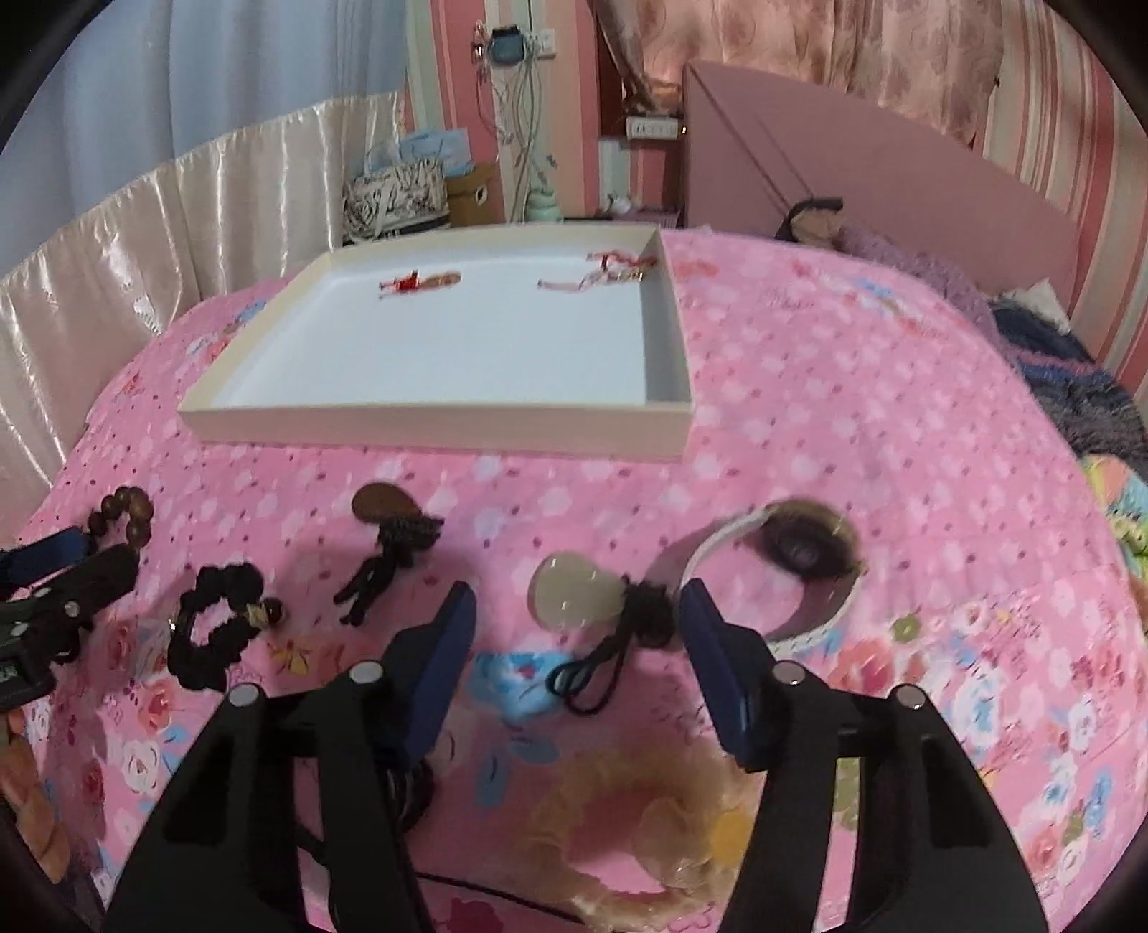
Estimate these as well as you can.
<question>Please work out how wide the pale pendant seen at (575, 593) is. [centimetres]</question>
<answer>About 3.8 cm.</answer>
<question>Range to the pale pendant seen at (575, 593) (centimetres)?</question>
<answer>About 17.2 cm.</answer>
